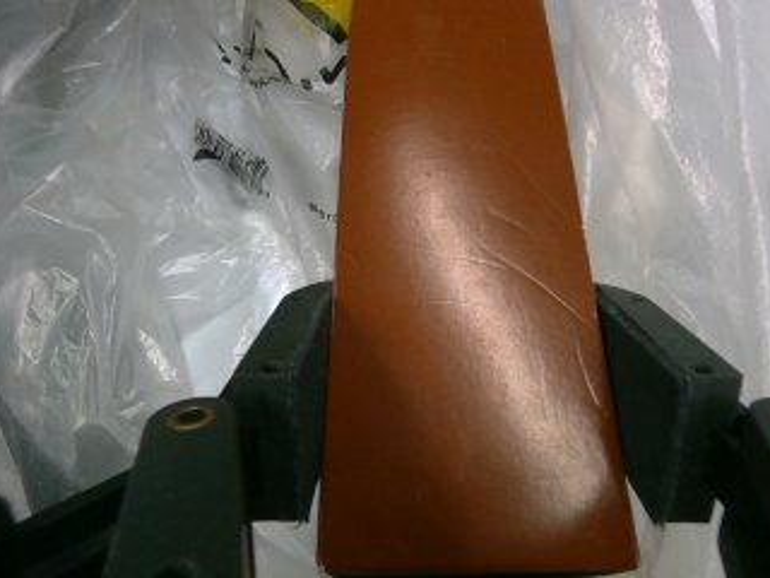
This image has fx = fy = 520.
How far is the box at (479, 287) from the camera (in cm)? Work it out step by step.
Actual size: about 4.7 cm
Opposite edges: (335, 287), (593, 287)
Size in pixels = 593 - 335 = 258 px
Depth = focal length * actual size / size in pixels = 520 * 4.7 / 258 = 9.5 cm
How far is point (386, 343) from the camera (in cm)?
9.0
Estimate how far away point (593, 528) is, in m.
0.077
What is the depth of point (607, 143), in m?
0.177
